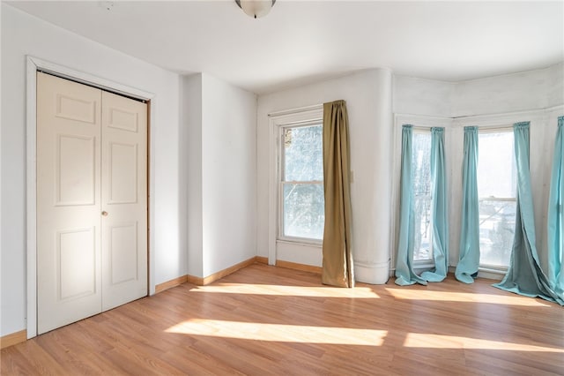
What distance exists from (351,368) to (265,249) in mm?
2540

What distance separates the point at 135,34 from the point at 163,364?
9.04ft

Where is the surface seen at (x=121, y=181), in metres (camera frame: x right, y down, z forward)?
(-1.69, -0.07, 2.79)

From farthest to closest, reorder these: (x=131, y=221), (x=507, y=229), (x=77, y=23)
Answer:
(x=507, y=229) > (x=131, y=221) > (x=77, y=23)

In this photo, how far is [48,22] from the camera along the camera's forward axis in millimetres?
2236

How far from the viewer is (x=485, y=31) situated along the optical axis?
240cm

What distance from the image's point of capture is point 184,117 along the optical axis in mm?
3422

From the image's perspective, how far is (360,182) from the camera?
3.42 m

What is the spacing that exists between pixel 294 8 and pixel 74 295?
3132 millimetres

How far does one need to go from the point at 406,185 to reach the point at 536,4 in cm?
204

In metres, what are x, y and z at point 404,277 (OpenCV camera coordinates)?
(1.58, 1.16, 3.42)

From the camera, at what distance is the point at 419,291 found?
3.13 metres

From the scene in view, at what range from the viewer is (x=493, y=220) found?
3500 millimetres

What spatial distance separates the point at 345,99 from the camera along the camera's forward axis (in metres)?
3.50

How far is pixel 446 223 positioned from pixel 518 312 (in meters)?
1.22

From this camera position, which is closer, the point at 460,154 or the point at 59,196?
the point at 59,196

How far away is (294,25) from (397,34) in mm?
980

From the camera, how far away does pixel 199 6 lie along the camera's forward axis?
205 centimetres

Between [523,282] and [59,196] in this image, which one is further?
[523,282]

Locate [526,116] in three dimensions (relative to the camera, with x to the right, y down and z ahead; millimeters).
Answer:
(3013, -885, 3262)

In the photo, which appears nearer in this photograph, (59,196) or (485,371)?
(485,371)

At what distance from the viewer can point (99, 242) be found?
2607 millimetres

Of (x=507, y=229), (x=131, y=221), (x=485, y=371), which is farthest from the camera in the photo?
(x=507, y=229)
